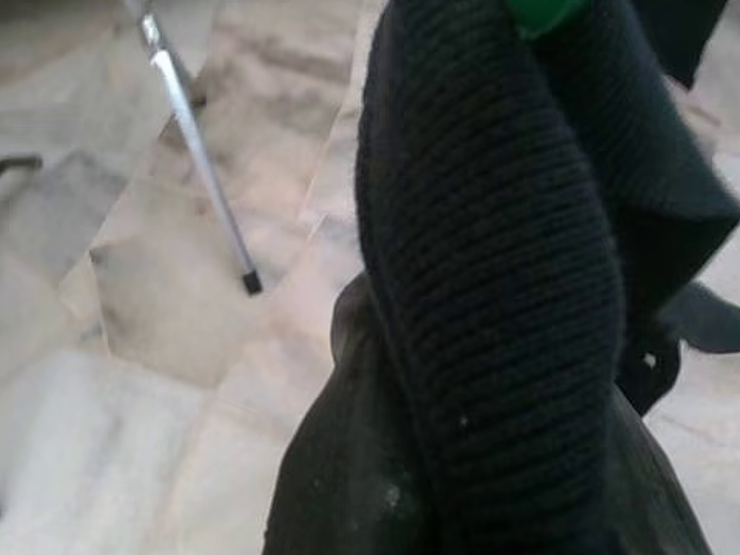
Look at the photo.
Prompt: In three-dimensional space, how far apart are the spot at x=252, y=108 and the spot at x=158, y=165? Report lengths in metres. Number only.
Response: 0.195

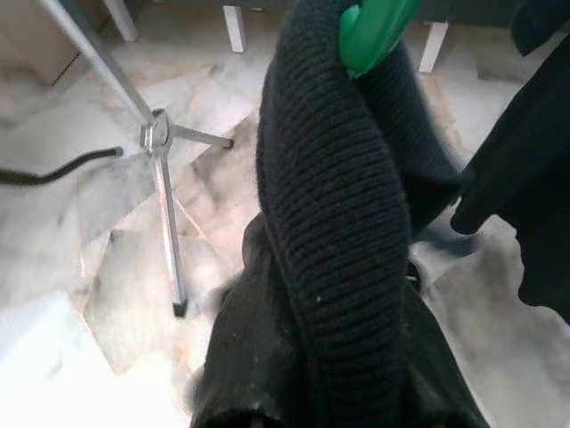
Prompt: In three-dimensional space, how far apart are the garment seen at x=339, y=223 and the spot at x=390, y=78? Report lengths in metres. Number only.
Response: 0.033

